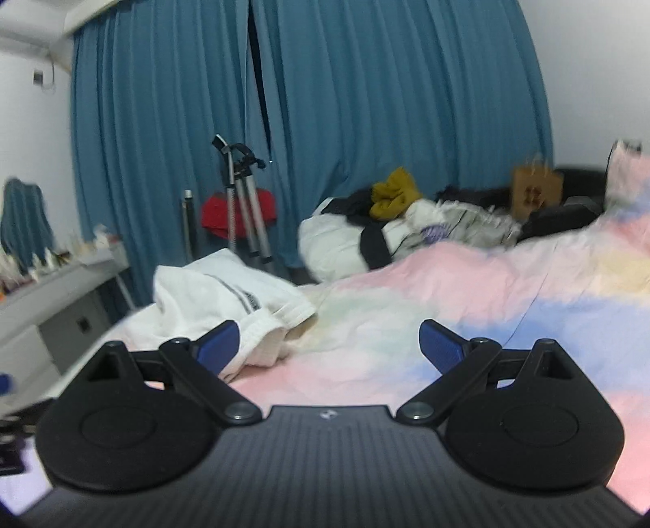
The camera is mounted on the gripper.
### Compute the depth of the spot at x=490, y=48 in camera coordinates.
I'd say 1.27 meters.

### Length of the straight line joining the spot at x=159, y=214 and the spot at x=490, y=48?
~2.22 meters

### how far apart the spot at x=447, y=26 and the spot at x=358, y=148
0.95 meters or so.

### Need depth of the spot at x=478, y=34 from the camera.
Close to 1.25 meters.

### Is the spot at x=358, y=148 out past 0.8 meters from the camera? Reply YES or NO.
YES

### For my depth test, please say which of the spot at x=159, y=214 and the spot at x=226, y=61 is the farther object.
It would be the spot at x=159, y=214.

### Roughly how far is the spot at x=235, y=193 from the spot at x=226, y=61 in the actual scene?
Around 0.81 meters, point to point.

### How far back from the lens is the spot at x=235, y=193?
1.43 meters.

